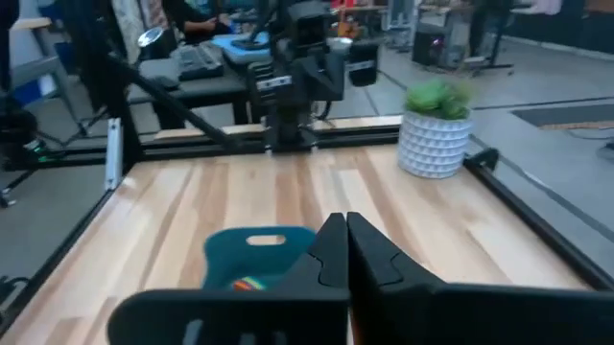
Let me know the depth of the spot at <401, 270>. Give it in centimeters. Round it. I'd estimate 7 centimeters.
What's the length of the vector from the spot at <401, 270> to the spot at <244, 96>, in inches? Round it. Around 52 inches, point to point.
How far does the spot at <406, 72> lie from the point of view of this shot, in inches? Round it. That's 156 inches.
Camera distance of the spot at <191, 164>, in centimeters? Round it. 70 centimeters.
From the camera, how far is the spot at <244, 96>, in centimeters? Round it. 132 centimeters, roughly.
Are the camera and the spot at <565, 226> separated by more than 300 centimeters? Nope.
